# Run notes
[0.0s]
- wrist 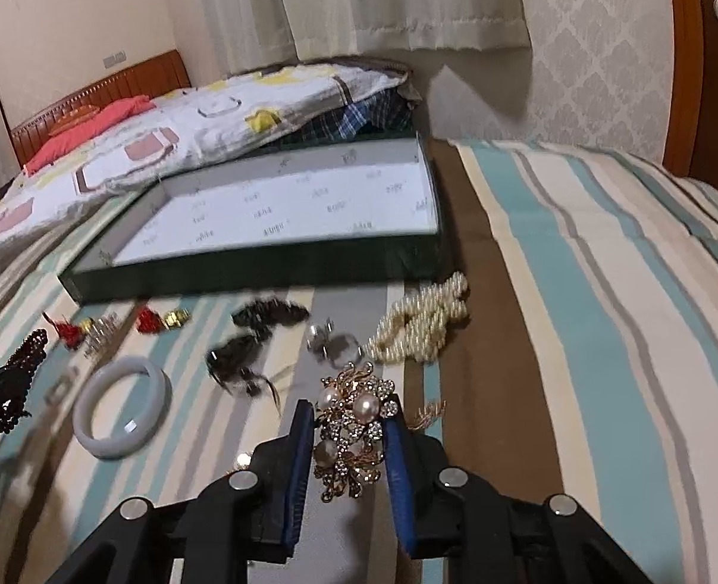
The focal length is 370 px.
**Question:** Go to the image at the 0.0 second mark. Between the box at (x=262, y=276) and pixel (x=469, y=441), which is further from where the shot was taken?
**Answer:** box at (x=262, y=276)

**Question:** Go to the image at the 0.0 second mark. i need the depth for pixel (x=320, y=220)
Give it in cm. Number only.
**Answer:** 30.4

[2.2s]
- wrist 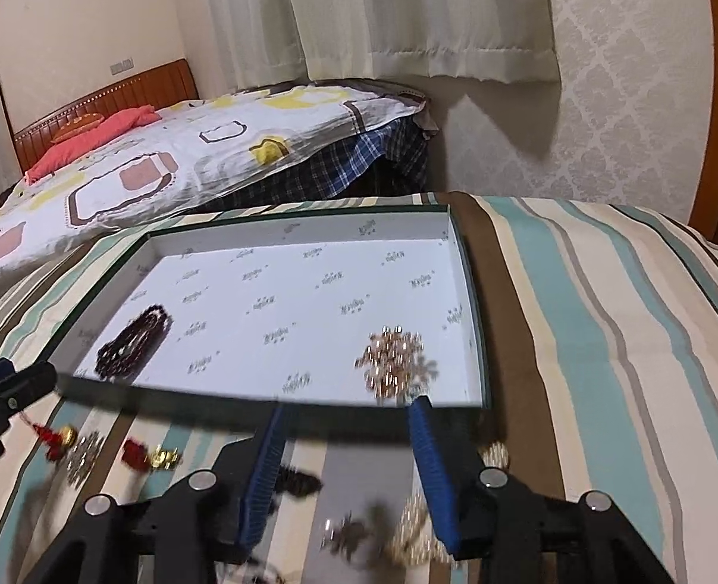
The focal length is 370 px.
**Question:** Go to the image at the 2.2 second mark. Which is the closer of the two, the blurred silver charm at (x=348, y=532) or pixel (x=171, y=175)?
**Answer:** blurred silver charm at (x=348, y=532)

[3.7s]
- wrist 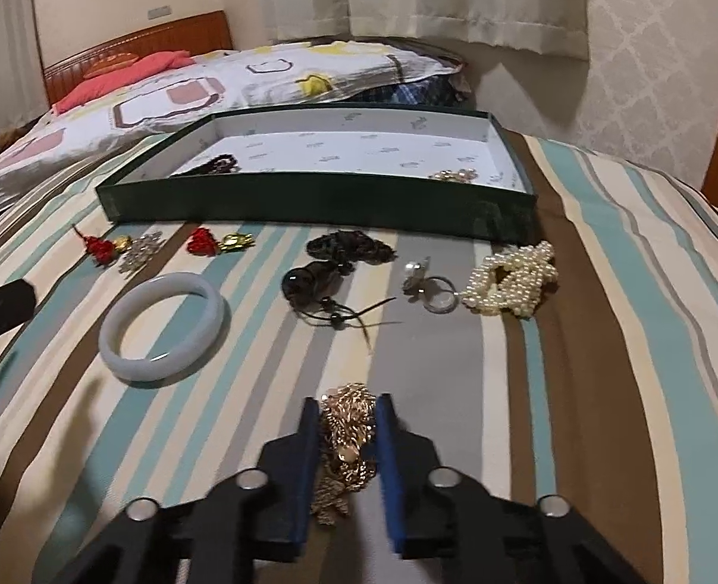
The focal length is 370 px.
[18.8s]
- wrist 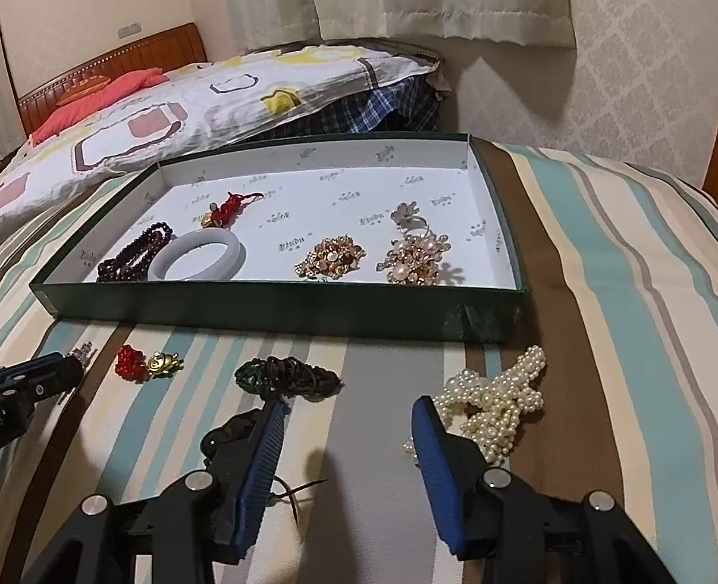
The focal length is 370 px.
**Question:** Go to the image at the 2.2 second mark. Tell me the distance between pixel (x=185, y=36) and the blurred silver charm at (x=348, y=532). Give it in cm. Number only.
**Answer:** 297.2

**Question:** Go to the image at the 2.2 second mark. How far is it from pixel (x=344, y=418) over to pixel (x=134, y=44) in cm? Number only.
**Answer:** 295.4

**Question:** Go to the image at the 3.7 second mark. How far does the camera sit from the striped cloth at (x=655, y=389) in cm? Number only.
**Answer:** 12.3

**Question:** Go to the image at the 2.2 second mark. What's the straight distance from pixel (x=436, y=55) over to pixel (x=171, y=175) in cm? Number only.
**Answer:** 68.3

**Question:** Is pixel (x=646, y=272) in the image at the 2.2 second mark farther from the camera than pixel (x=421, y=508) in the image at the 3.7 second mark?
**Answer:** yes

